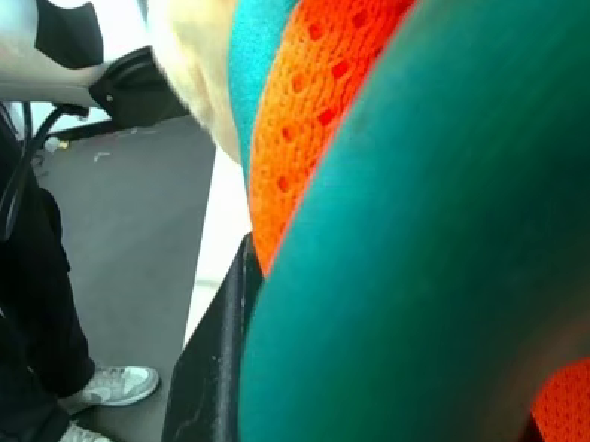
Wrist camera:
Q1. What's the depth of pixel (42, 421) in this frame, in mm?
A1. Around 926 mm.

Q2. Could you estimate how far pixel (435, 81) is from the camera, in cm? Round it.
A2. Around 5 cm.

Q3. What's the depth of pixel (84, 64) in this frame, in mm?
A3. Around 307 mm.

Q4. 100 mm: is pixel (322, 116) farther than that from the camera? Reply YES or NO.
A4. NO.

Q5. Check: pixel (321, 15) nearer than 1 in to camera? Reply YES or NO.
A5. NO.

